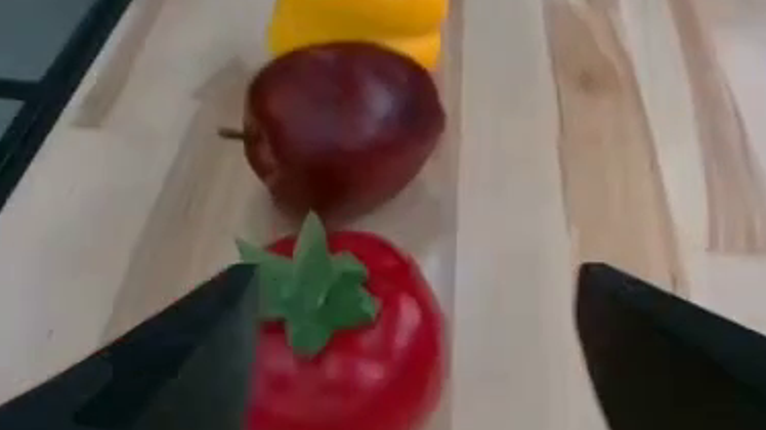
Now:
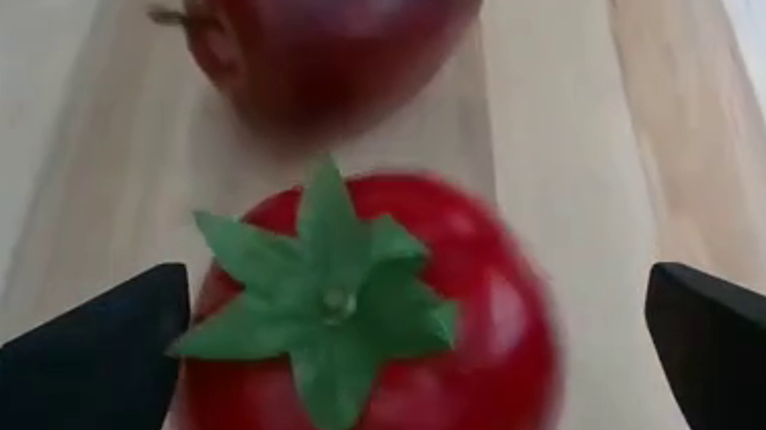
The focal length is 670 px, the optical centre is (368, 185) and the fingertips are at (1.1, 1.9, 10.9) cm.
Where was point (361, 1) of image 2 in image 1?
[354, 128]
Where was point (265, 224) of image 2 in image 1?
[275, 250]
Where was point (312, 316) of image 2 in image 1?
[299, 302]
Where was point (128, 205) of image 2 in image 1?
[197, 259]
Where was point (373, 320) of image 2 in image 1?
[333, 305]
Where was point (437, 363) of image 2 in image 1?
[367, 332]
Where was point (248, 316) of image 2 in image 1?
[265, 300]
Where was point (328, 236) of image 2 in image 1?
[311, 260]
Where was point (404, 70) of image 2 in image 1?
[384, 174]
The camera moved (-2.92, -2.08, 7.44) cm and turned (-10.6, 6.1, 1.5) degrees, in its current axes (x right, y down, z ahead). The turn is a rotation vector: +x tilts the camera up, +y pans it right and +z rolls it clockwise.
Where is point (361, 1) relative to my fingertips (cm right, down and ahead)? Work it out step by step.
Same point in image 1: (354, 128)
Lens distortion: small
Without the rotation = (354, 128) rotated by (10.6, -6.1, -1.5) degrees = (277, 0)
Disparity in x = 277 - 361 = -84 px
Pixels from centre = 277 - 368 = -91 px
Depth = (focal length * move right - pixels from centre * move ahead) / disparity = (670 * (-2.92) - (-91) * 7.44) / (-84) = (-1956.4 - (-677.04)) / (-84) = -1279.36 / (-84) = 15.2 cm
Right of the camera = (x - centre x) * depth / focal length = (361 - 368) * 15.2 / 670 = -0.2 cm
Down from the camera = (y - centre y) * depth / focal length = (1 - 185) * 15.2 / 670 = -4.2 cm
Offset = (right, down, depth) - fingertips = (-0.2, -4.2, 15.2) - (1.1, 1.9, 10.9) = (-1.3, -6.1, 4.3) cm
Would closing now pinch that exact spot? no
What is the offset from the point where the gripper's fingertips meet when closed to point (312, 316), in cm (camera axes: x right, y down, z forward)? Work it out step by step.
Same point in image 1: (299, 302)
Lens distortion: small
Without the rotation = (299, 302) rotated by (10.6, -6.1, -1.5) degrees = (229, 180)
Disparity in y = 180 - 316 = -136 px
Pixels from centre = 180 - 185 = -5 px
Depth = (focal length * move down - pixels from centre * move ahead) / disparity = (670 * (-2.08) - (-5) * 7.44) / (-136) = (-1393.6 - (-37.2)) / (-136) = -1356.4 / (-136) = 10.0 cm
Right of the camera = (x - centre x) * depth / focal length = (312 - 368) * 10.0 / 670 = -0.8 cm
Down from the camera = (y - centre y) * depth / focal length = (316 - 185) * 10.0 / 670 = 2.0 cm
Offset = (right, down, depth) - fingertips = (-0.8, 2.0, 10.0) - (1.1, 1.9, 10.9) = (-1.9, 0.1, -0.9) cm
Would closing now pinch that exact spot? yes
